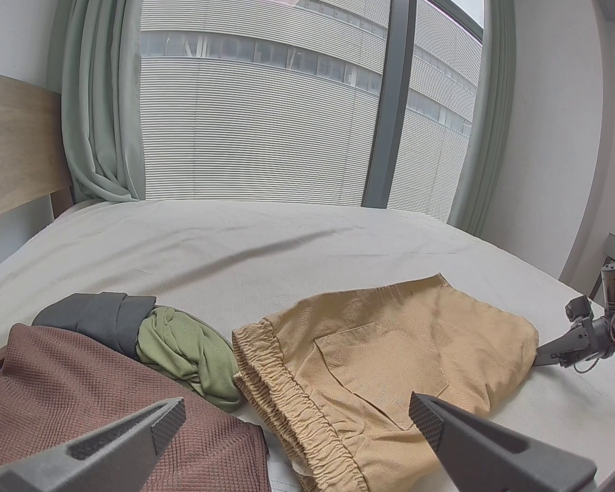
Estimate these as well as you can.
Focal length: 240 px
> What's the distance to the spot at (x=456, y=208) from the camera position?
around 1675 mm
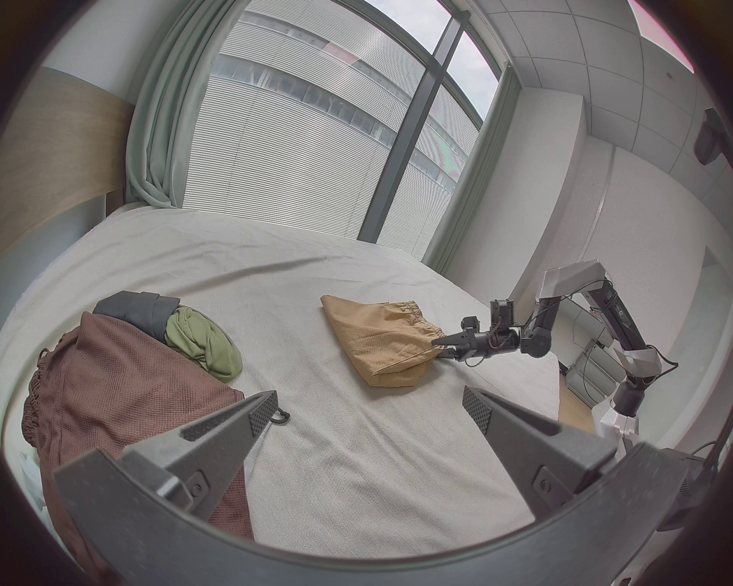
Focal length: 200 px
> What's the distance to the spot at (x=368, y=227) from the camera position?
around 1511 mm
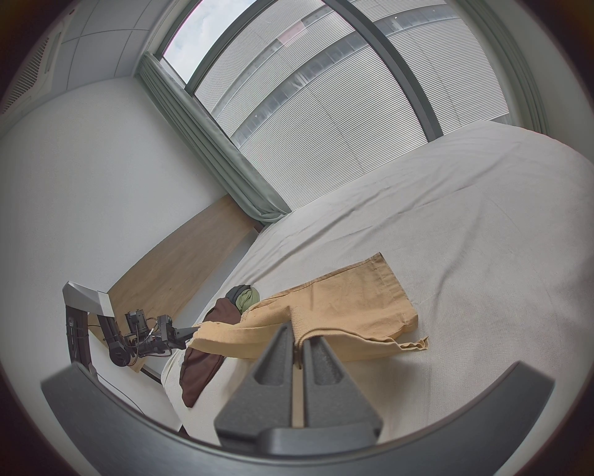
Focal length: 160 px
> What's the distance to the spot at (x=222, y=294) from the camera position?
around 828 mm
